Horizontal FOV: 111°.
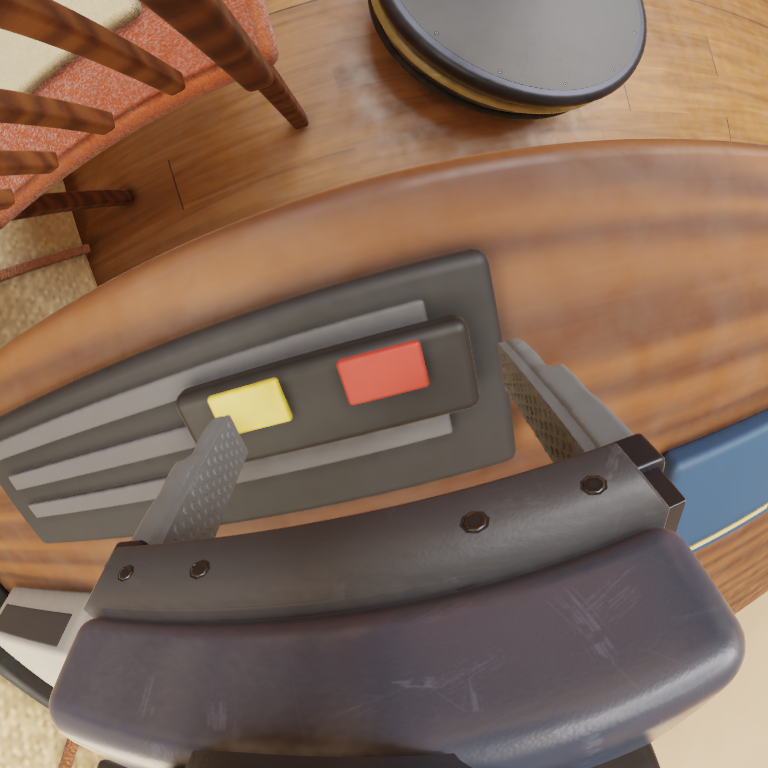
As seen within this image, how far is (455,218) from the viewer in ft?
0.65

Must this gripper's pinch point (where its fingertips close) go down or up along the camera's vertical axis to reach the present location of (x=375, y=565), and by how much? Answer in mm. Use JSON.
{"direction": "down", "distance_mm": 21}

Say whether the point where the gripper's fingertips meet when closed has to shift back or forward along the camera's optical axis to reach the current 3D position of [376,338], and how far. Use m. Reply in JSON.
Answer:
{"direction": "forward", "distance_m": 0.032}

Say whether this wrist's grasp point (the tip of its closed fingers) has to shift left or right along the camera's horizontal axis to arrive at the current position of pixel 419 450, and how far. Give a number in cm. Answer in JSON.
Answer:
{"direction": "right", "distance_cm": 2.9}

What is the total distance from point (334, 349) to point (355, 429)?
0.142ft

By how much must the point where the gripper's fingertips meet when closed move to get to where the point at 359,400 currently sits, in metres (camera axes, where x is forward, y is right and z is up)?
(0.034, -0.004, -0.001)

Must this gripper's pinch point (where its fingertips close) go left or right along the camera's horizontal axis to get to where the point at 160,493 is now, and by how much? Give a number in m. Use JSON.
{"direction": "left", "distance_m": 0.066}

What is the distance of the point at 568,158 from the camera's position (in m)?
0.18

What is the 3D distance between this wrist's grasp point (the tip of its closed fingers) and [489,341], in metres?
0.09

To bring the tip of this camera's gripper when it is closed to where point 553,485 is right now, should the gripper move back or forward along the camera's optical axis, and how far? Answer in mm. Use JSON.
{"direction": "back", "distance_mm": 95}

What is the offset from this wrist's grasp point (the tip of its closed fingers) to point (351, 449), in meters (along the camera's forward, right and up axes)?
(0.074, -0.011, -0.032)

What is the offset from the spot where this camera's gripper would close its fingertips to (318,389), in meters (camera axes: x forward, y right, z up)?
(0.036, -0.024, 0.004)

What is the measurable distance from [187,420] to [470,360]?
0.499 ft

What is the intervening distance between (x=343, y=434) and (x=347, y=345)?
0.05m

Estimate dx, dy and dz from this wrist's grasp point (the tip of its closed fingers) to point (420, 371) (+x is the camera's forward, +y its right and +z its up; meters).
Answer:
(0.029, 0.025, 0.013)

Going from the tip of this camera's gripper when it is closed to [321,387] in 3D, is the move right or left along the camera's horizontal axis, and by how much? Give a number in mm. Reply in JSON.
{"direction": "left", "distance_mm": 23}

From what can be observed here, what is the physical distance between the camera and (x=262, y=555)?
0.208ft

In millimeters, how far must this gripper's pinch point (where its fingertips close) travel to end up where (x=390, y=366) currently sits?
33

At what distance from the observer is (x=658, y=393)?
25.3cm

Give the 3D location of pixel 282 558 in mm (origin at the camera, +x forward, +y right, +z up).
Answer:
(62, -17, -30)
